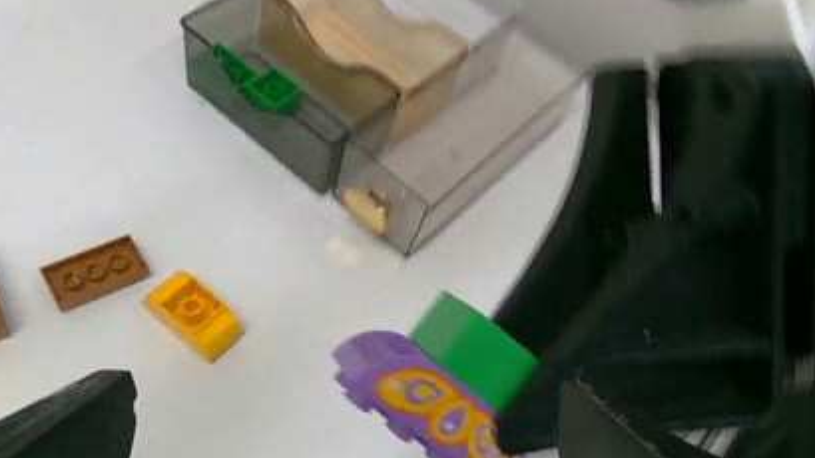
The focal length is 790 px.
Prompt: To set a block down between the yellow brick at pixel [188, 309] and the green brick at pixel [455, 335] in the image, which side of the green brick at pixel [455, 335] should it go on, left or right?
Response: Left.

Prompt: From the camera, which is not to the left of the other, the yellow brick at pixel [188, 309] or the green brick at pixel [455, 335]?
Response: The green brick.

